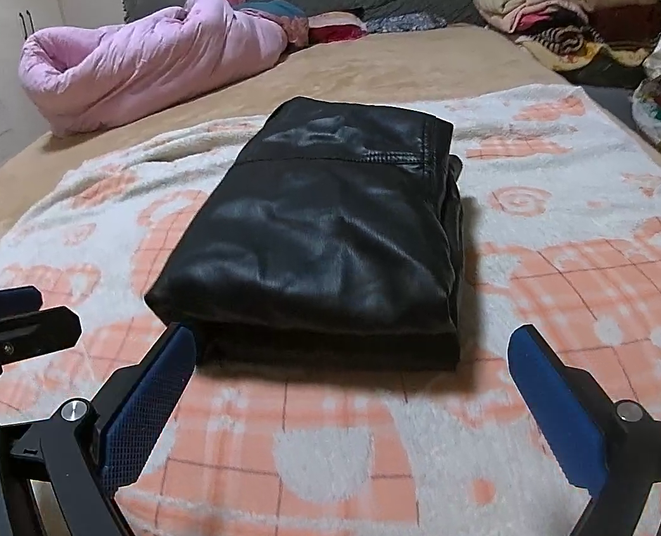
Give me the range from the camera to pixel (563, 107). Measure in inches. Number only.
20.5
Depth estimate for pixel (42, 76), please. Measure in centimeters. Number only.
82.1
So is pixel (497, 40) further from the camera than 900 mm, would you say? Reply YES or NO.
YES
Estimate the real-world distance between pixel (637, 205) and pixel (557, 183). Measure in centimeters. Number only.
9.9
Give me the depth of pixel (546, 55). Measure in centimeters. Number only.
116.0
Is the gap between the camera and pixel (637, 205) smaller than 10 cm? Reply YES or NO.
NO
